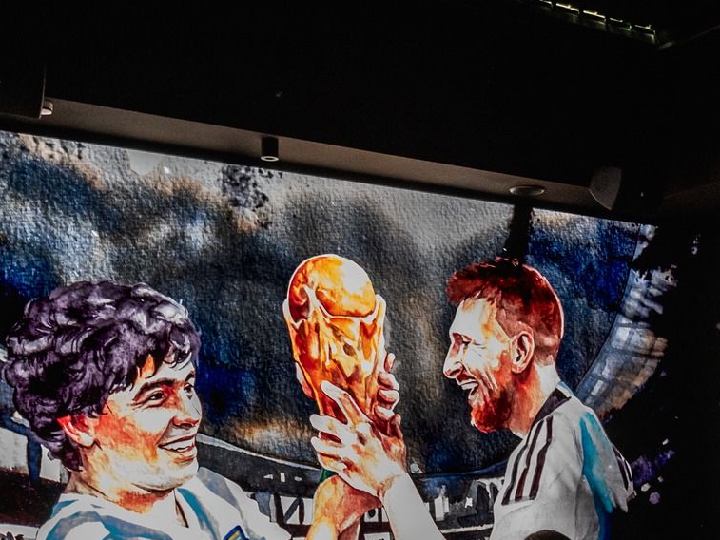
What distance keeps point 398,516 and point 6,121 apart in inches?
129

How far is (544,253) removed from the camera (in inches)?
305

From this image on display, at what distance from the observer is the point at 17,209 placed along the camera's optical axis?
19.6 ft

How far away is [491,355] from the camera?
745 centimetres

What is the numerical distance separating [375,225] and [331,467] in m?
1.60

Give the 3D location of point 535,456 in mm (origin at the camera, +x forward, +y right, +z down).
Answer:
(7498, 1252, 1334)

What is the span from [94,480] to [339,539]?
1.60m

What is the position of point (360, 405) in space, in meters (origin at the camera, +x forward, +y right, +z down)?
(6.90, 0.01, 0.88)

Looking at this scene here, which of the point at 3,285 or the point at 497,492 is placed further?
the point at 497,492

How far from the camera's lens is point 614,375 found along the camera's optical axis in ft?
25.8

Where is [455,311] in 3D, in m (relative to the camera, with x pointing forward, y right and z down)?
(7.36, 0.66, 0.29)

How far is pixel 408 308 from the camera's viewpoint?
7176 mm

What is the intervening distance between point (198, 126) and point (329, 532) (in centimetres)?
255

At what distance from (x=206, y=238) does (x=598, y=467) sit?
130 inches

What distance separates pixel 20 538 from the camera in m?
5.69

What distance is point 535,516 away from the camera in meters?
7.42

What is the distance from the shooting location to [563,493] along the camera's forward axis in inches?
297

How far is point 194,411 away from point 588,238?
3294 millimetres

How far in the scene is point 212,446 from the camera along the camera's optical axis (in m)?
6.30
